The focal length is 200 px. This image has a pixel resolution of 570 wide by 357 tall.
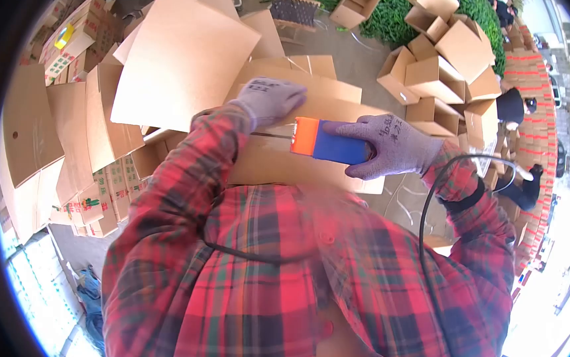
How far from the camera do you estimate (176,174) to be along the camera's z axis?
0.23m

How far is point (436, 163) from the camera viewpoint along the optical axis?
0.729 feet

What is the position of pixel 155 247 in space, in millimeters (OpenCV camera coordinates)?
(-131, 67, 165)

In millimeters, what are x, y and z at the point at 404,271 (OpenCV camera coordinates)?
(120, 96, 166)

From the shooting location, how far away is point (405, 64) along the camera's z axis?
1094mm

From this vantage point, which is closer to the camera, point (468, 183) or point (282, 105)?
point (468, 183)

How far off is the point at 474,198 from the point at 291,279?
0.29 m

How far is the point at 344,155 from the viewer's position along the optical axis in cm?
28.5

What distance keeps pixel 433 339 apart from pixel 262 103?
365 mm

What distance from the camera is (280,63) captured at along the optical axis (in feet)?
2.22

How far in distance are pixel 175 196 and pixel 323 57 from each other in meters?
0.76

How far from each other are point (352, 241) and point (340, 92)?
642mm

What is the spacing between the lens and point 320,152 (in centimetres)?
29.7

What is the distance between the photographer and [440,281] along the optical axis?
0.16 meters

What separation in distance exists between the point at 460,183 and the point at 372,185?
22.8 cm

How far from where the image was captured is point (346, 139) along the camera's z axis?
280 mm

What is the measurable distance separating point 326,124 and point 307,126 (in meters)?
0.03

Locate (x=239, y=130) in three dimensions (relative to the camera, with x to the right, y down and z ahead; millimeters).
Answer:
(-64, -67, 272)

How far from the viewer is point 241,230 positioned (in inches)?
7.43
